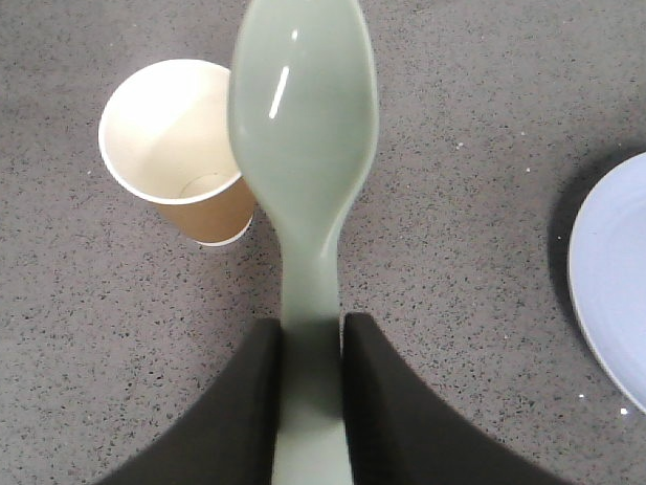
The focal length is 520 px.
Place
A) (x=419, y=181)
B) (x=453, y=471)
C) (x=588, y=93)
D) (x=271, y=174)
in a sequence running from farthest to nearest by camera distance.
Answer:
(x=588, y=93)
(x=419, y=181)
(x=271, y=174)
(x=453, y=471)

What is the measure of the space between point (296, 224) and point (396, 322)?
0.266 m

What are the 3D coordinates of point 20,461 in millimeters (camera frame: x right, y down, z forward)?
(-195, 141, 337)

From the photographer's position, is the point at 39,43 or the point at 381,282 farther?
the point at 39,43

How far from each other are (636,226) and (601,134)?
88 mm

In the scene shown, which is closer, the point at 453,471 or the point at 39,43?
the point at 453,471

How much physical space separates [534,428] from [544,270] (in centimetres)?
11.2

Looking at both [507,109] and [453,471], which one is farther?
[507,109]

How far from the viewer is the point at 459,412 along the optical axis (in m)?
0.361

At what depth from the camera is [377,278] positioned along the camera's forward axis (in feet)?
1.268

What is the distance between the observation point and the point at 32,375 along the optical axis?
35.5 centimetres

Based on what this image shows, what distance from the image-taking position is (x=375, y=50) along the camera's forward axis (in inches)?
17.66

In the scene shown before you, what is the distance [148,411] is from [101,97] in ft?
0.837

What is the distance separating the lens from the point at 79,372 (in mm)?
357

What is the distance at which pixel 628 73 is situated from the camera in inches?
17.96

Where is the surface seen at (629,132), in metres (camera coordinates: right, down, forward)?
(0.255, -0.092, 0.438)

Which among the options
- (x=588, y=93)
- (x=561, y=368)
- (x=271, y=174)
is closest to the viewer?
(x=271, y=174)

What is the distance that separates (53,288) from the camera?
0.375m

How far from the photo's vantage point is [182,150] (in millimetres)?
339

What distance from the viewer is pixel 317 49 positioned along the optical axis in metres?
0.138

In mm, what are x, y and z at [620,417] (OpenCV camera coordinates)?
(202, 119, 365)

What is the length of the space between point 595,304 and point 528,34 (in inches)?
9.74

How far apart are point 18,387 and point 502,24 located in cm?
48.3
